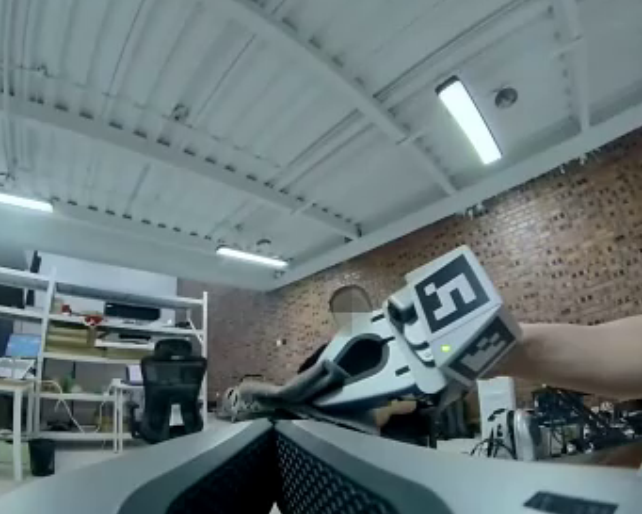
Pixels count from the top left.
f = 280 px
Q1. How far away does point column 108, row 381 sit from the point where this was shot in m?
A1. Depth: 2.84 m.

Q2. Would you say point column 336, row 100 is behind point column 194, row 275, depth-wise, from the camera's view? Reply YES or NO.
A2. NO

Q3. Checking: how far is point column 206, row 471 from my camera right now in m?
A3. About 0.06 m.

